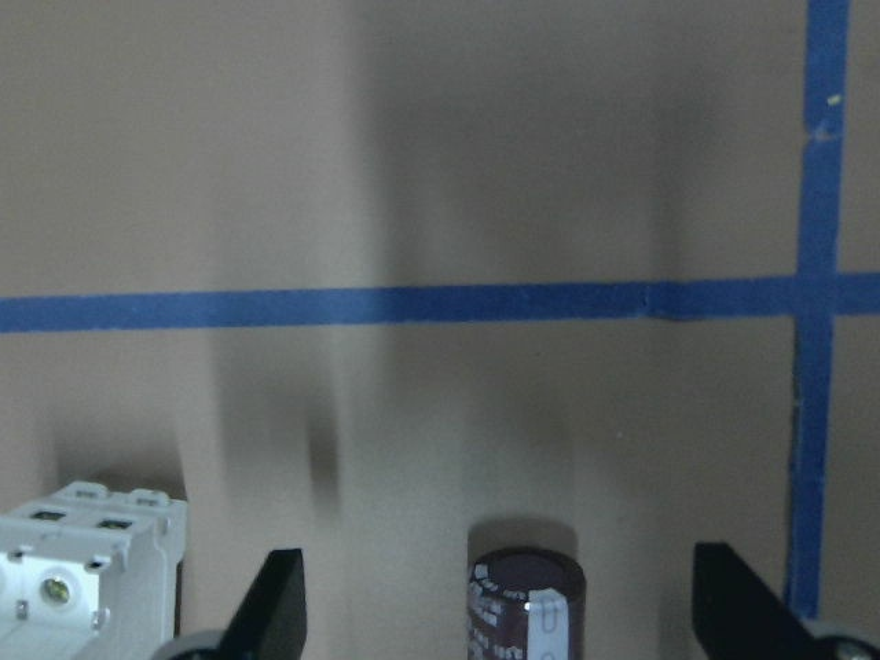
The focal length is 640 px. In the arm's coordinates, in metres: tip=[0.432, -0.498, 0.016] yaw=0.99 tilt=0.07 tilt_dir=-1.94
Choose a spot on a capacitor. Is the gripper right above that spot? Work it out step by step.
Capacitor: pixel (527, 591)
Going straight down, the gripper lands at: (492, 545)
Error right in the picture ≈ 0.009 m
Error up in the picture ≈ -0.005 m
Picture right, in the arm's axes = (cos(yaw), sin(yaw)) = (cos(0.99), sin(0.99)) = (0.549, 0.836)
Picture up, in the arm's axes = (-sin(yaw), cos(yaw)) = (-0.836, 0.549)
Move = error right × picture right + error up × picture up = 0.009 × (0.549, 0.836) + (-0.005) × (-0.836, 0.549) = (0.009, 0.005) m
New position = tip + move = (0.432, -0.498) + (0.009, 0.005) = (0.441, -0.493) m
Distance to move = √(0.009² + 0.005²) = 0.010 m
Lined up (within 0.02 m)? 0.010 < 0.02, so yes
